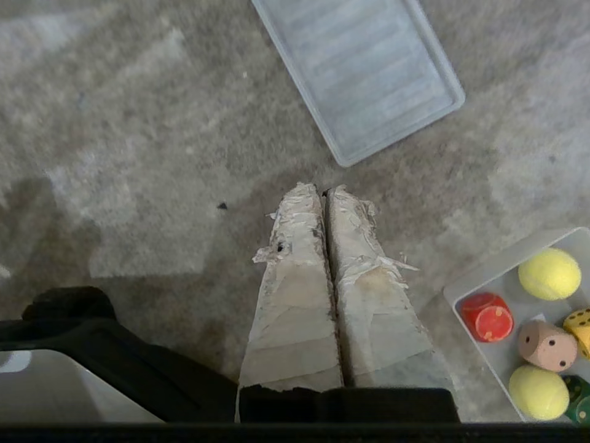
the ribbed lid near (363, 71) distance from lens ... 0.521 metres
the point at (480, 413) depth estimate ... 0.546 metres
distance the point at (504, 52) to the point at (519, 99) ... 0.062 metres
